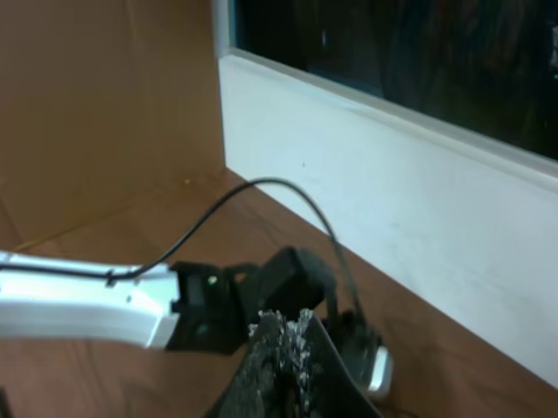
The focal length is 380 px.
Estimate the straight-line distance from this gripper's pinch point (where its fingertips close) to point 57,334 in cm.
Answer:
27.5

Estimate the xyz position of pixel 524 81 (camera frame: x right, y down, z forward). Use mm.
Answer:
(374, -194, 563)

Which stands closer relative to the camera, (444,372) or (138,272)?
(138,272)

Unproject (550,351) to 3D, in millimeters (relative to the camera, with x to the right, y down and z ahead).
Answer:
(482, 253, 658)

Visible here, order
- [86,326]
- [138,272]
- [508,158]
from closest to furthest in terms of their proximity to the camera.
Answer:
[86,326] < [138,272] < [508,158]

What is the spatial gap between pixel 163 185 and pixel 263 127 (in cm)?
33.9

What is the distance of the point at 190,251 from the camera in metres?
0.935

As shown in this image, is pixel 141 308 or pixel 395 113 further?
pixel 395 113

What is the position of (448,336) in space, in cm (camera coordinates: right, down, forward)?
(34.2, 25.7, 75.4)

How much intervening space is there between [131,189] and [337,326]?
0.786 meters

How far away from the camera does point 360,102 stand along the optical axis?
0.759m

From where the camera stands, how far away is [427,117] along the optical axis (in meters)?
0.692

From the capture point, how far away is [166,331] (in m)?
0.330

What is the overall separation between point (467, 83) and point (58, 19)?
0.775 m

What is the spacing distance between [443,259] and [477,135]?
0.256 metres

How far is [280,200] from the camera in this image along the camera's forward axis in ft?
3.604

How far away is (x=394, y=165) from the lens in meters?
0.753

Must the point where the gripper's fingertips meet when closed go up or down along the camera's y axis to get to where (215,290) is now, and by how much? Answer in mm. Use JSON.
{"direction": "down", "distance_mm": 47}

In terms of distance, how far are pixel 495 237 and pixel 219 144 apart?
31.51 inches

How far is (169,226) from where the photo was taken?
100.5 centimetres

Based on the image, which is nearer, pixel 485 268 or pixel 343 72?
pixel 485 268

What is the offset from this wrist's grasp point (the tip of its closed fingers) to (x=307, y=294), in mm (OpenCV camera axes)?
(28, 51, 281)

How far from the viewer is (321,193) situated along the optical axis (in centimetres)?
95.5

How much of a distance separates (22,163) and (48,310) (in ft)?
2.242

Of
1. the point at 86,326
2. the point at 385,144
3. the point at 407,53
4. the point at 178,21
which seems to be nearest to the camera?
the point at 86,326

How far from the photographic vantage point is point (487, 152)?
2.001 feet

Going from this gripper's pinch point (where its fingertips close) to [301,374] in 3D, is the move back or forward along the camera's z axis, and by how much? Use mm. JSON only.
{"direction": "back", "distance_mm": 31}
